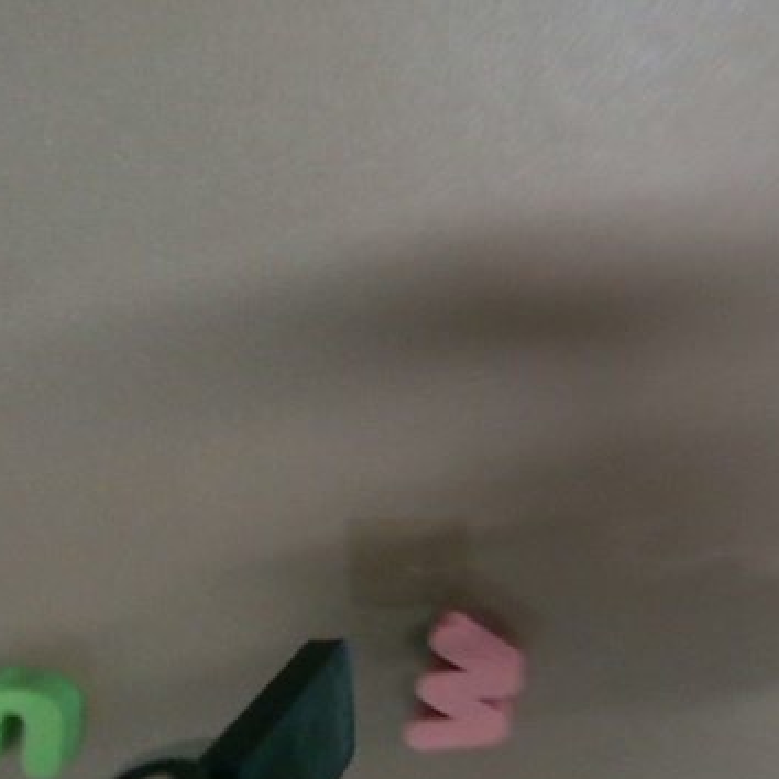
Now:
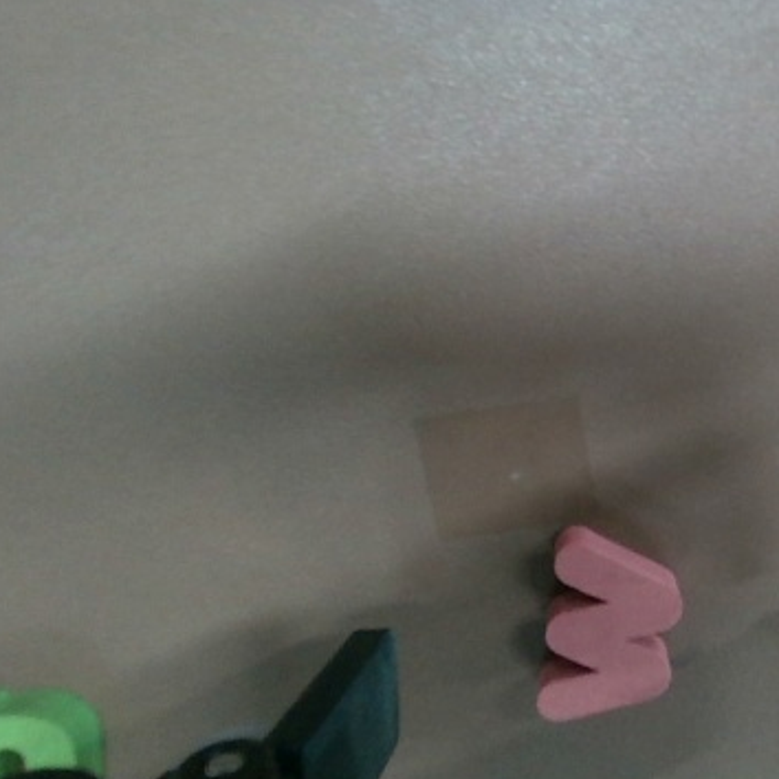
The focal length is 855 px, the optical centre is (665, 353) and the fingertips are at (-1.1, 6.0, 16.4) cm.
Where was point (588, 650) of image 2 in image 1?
[448, 703]
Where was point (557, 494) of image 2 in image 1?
[442, 584]
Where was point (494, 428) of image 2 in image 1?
[402, 532]
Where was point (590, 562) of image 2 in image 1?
[457, 640]
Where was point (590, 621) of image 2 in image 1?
[452, 683]
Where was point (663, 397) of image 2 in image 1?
[528, 526]
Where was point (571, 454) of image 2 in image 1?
[455, 558]
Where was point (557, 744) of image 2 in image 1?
[421, 769]
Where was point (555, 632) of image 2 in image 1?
[425, 687]
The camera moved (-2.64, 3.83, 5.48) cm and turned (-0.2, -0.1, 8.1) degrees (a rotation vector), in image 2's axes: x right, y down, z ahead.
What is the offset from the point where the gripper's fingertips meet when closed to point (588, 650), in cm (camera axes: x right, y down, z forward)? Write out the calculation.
Match in image 1: (448, 703)
Lens distortion: small
With the camera's turn undone = (448, 703) rotated by (0.2, 0.1, -8.1) degrees = (501, 726)
Parallax in x = 501 - 588 = -87 px
Pixels from centre = 501 - 665 = -164 px
Depth = (focal length × move right - pixels from centre × move ahead) / parallax = (855 × (-2.64) - (-164) × 5.48) / (-87) = (-2257.2 - (-898.72)) / (-87) = -1358.48 / (-87) = 15.6 cm
Right of the camera = (x - centre x) × depth / focal length = (588 - 665) × 15.6 / 855 = -1.4 cm
Down from the camera = (y - centre y) × depth / focal length = (650 - 353) × 15.6 / 855 = 5.4 cm
From the fingertips = (right, down, depth) - fingertips = (-1.4, 5.4, 15.6) - (-1.1, 6.0, 16.4) = (-0.3, -0.6, -0.8) cm
Between the fingers? yes
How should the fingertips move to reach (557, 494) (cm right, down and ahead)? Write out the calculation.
Match in image 1: (442, 584)
Lens distortion: small
With the camera's turn undone = (442, 584) rotated by (0.2, 0.1, -8.1) degrees = (478, 610)
Parallax in y = 610 - 494 = 116 px
Pixels from centre = 610 - 353 = 257 px
Depth = (focal length × move down - pixels from centre × move ahead) / parallax = (855 × 3.83 - 257 × 5.48) / 116 = (3274.65 - 1408.36) / 116 = 1866.29 / 116 = 16.1 cm
Right of the camera = (x - centre x) × depth / focal length = (557 - 665) × 16.1 / 855 = -2.0 cm
Down from the camera = (y - centre y) × depth / focal length = (494 - 353) × 16.1 / 855 = 2.7 cm
From the fingertips = (right, down, depth) - fingertips = (-2.0, 2.7, 16.1) - (-1.1, 6.0, 16.4) = (-0.9, -3.3, -0.3) cm
Between the fingers? no
